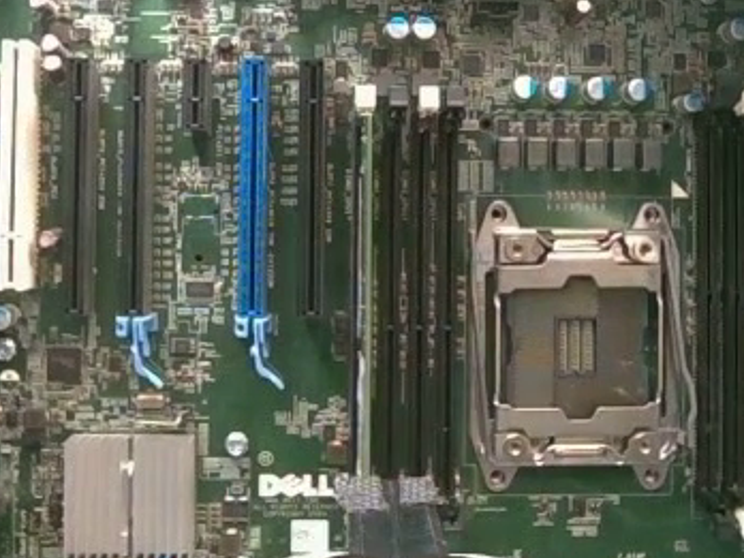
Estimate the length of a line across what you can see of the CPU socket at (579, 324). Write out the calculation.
Actual size ≈ 8.3 cm
Edges: (579, 229), (579, 465)
Apparent size = 465 - 229 = 236 px
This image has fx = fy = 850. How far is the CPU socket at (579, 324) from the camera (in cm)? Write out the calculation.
Distance from the camera = focal length · actual size / apparent size = 850 · 8.3 / 236 = 29.9 cm
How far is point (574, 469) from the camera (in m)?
0.302
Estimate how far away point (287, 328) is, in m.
0.301
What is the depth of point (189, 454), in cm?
29.3
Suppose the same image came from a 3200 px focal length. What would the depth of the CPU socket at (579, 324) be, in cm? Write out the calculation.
Distance from the camera = focal length · actual size / apparent size = 3200 · 8.3 / 236 = 112.5 cm
